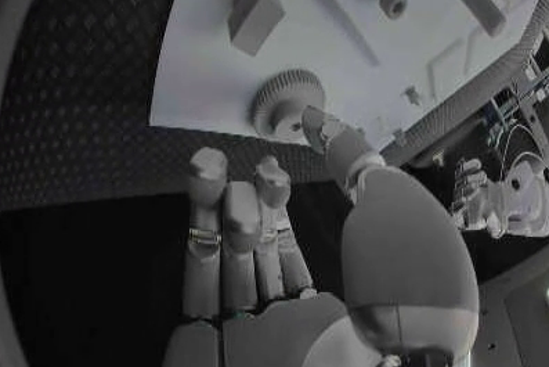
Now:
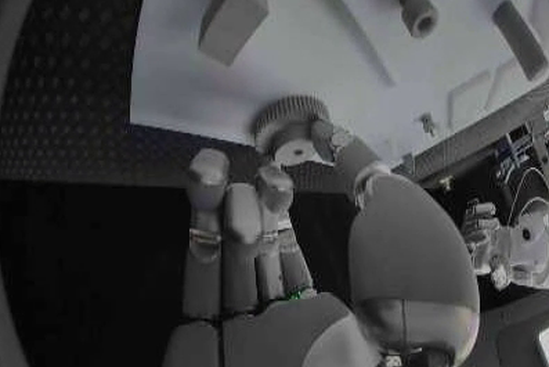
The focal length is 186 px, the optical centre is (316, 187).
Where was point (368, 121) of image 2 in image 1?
[359, 100]
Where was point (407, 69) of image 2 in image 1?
[388, 47]
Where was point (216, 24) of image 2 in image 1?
[248, 22]
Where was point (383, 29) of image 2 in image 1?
[366, 17]
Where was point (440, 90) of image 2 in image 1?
[420, 63]
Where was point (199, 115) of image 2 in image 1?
[214, 111]
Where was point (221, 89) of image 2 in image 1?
[235, 84]
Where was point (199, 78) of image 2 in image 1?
[216, 75]
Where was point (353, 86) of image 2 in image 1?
[344, 69]
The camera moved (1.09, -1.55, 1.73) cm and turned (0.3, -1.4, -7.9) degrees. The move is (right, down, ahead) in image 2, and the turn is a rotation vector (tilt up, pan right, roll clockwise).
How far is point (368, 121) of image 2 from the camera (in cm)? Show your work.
In image 1: (359, 100)
Lens distortion: too large to triangulate
Depth: about 17.1 cm
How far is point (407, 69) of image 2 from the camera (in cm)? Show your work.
In image 1: (388, 47)
Lens distortion: too large to triangulate
Depth: about 9.9 cm
